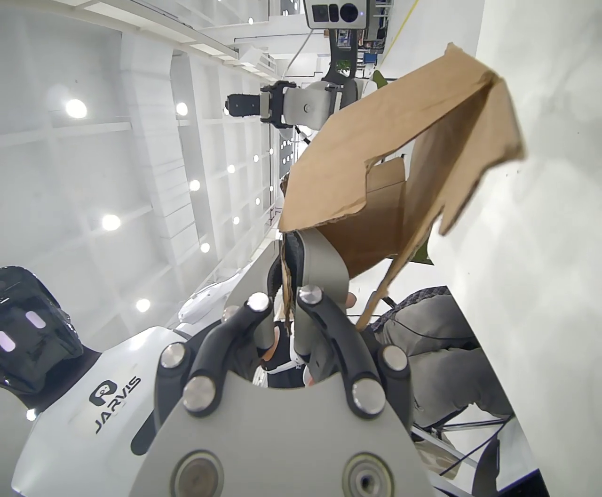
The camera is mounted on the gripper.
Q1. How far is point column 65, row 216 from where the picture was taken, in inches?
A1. 132.7 inches.

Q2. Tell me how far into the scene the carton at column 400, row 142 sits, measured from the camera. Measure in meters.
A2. 0.084 meters.

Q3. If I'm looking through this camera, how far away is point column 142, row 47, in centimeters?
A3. 362.7 centimeters.

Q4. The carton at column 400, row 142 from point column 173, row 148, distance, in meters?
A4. 5.223 meters.

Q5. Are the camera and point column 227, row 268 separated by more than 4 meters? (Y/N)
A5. Y.

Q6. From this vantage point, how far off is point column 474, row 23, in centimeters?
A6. 129.8 centimeters.

